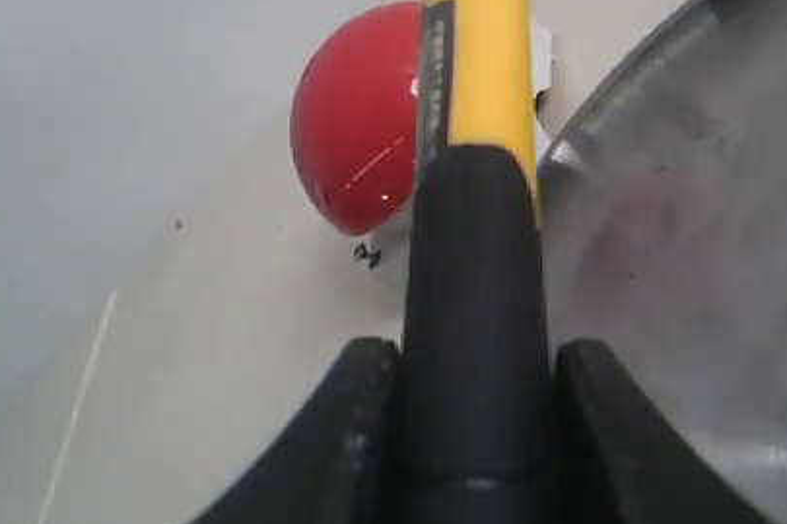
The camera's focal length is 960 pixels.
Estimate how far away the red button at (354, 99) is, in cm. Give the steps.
True size ≈ 8.0 cm
Opposite edges: (348, 235), (359, 16)
Size in pixels = √((359 - 348)² + (235 - 16)²) = 219 px
Distance = focal length × true size / size in pixels = 960 × 8.0 / 219 = 35.1 cm
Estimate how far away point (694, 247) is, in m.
0.254
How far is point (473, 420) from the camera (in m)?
0.095
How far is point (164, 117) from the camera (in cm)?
64.8
